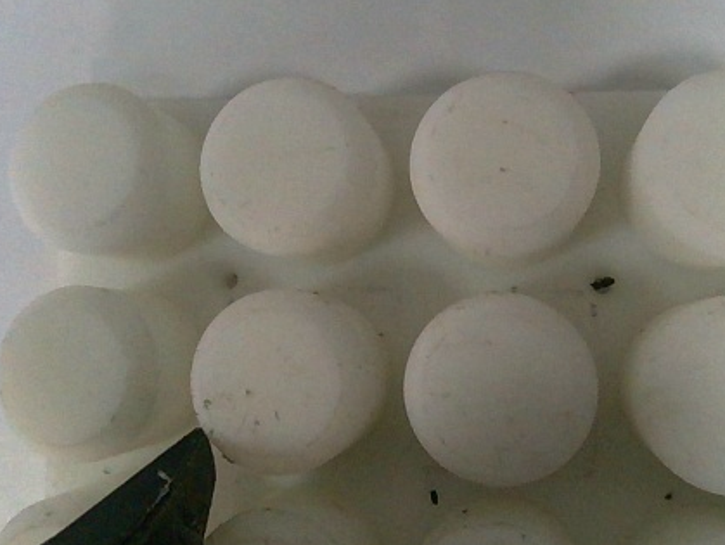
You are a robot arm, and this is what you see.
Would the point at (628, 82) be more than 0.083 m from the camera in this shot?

yes

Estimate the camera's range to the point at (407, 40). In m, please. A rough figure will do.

0.12 m

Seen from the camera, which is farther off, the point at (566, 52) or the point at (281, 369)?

the point at (566, 52)

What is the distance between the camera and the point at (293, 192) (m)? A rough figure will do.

0.09 m

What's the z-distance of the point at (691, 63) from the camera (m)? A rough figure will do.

0.11 m

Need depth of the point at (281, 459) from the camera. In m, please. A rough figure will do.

0.09 m

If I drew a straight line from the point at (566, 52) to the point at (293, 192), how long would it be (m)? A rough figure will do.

0.05 m

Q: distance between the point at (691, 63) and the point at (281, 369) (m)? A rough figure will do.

0.08 m

